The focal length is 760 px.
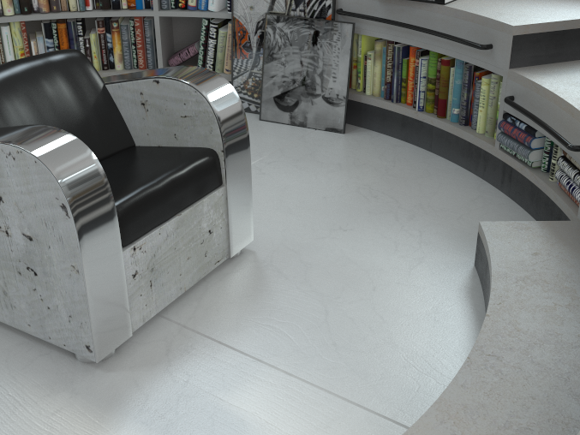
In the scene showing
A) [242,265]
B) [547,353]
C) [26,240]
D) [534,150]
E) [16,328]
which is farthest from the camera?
[534,150]

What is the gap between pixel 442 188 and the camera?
3.24 m

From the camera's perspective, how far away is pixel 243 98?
4093mm

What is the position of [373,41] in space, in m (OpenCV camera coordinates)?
(0.42, -0.89, 3.80)

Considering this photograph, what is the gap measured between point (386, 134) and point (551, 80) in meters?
1.06

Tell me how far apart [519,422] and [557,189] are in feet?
4.31

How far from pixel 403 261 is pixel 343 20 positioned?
153 centimetres

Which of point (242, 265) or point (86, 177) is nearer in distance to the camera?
point (86, 177)

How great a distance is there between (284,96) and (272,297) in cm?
166

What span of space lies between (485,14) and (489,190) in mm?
737

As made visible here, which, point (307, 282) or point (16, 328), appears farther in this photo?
point (307, 282)

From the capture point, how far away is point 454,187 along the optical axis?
325cm

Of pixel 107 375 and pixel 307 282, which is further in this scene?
pixel 307 282

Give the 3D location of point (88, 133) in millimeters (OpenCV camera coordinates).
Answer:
(-676, -284, 2544)

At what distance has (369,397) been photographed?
2.07 m

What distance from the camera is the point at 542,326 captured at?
2059mm

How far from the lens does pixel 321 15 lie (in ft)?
12.3

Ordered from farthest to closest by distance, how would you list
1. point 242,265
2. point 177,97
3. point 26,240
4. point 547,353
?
point 242,265
point 177,97
point 26,240
point 547,353

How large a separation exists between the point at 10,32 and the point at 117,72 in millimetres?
620

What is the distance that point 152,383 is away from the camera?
213 cm

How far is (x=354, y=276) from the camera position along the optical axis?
262cm

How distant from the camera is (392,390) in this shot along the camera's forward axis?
6.89 feet

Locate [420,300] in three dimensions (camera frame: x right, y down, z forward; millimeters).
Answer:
(424, 271, 2484)
